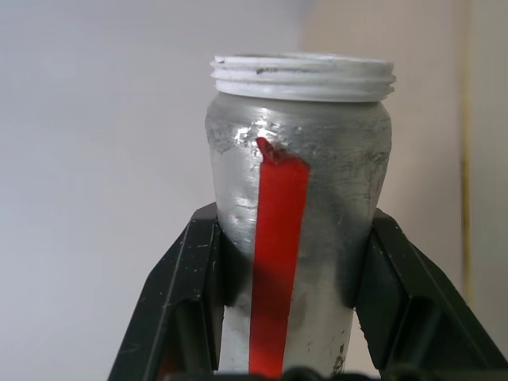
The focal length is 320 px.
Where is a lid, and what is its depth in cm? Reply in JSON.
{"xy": [318, 77], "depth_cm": 5.7}
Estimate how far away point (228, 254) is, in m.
0.08
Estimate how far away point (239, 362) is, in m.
0.09
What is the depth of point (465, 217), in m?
0.19
